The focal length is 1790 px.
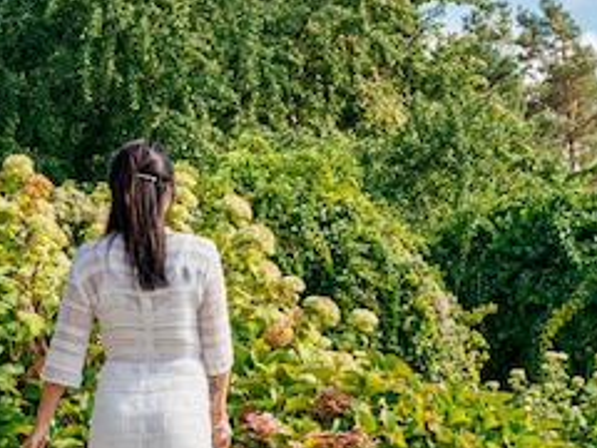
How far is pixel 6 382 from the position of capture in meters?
6.57

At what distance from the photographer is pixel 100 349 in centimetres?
652

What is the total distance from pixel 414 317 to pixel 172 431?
643 centimetres

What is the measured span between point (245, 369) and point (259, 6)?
48.5ft

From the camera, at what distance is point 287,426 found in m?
5.96

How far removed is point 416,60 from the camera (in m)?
23.5

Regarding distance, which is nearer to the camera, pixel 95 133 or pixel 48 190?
pixel 48 190

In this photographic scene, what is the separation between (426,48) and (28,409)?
18.1m

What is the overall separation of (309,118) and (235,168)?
9557mm

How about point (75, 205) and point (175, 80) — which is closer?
point (75, 205)

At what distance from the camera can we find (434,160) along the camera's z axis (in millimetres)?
18952

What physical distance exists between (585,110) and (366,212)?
124 ft

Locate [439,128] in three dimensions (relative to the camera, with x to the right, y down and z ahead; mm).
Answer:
(1468, -998, 18749)

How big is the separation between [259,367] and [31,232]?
1.18 metres

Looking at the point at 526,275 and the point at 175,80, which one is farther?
the point at 175,80

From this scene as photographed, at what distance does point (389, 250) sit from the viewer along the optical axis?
11689mm

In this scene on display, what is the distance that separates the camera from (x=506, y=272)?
1362 centimetres

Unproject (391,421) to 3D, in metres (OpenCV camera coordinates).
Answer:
(0.31, 0.67, 6.01)

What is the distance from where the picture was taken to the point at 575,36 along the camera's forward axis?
1930 inches

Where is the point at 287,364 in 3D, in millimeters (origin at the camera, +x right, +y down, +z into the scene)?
(-40, 500, 6355)

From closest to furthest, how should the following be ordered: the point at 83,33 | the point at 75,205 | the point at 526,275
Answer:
the point at 75,205, the point at 526,275, the point at 83,33

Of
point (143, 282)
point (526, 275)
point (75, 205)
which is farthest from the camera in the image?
point (526, 275)

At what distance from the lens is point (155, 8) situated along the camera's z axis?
1851 centimetres
